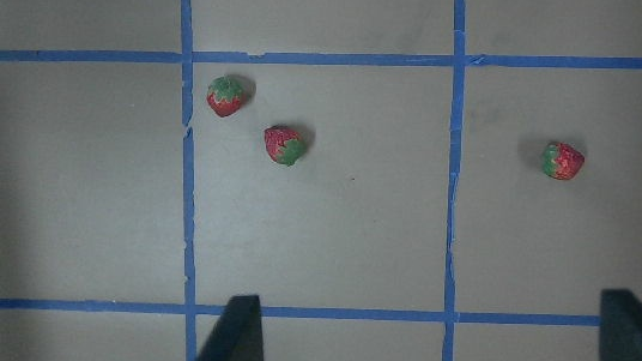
[request] Question for the scene: gripper goes 200 millimetres ahead in its facing direction — is the strawberry @ (285,145) still beyond it? Return JSON.
[reply] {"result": true}
[request] From the wrist camera view, is the strawberry @ (285,145) on the gripper's left side? Return JSON.
[reply] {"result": true}
